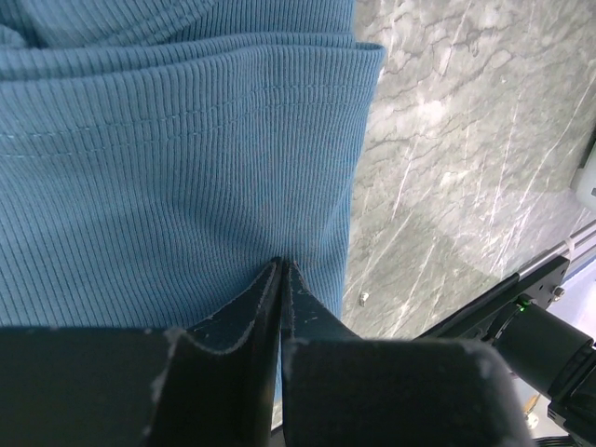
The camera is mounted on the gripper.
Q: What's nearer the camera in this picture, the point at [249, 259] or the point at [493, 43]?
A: the point at [249, 259]
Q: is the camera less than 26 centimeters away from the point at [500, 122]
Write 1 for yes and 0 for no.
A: 1
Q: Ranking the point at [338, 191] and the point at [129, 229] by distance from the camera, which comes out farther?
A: the point at [338, 191]
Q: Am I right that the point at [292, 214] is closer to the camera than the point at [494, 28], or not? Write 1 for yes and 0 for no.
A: 1
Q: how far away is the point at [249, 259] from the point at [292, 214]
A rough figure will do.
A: 2 centimeters
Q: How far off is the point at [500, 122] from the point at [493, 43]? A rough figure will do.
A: 5 centimeters
